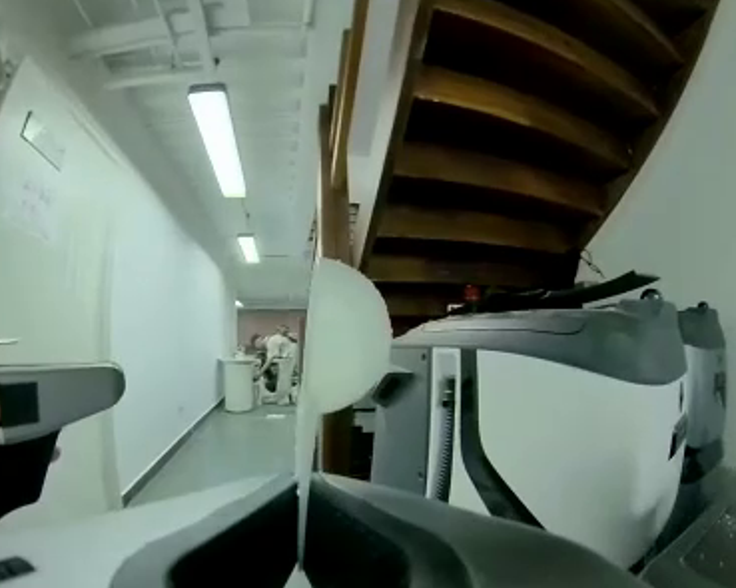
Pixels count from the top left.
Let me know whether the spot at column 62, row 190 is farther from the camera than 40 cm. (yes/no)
yes

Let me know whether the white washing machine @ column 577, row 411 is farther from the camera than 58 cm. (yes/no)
no

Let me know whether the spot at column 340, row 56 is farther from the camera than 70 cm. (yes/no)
yes

